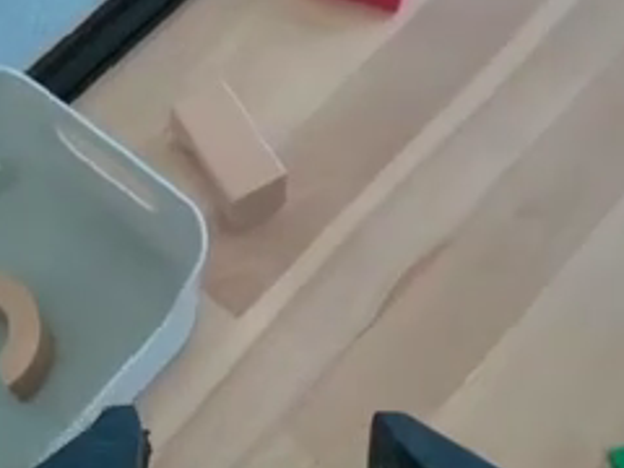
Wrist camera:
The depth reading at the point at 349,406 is 37.8 centimeters.
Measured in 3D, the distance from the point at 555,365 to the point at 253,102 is 19.6 centimeters.
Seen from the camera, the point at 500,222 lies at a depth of 42.5 centimeters.
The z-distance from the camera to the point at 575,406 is 38.7 centimeters.
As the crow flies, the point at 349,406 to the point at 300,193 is 11.0 centimeters.
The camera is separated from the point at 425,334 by 39.7 centimeters.
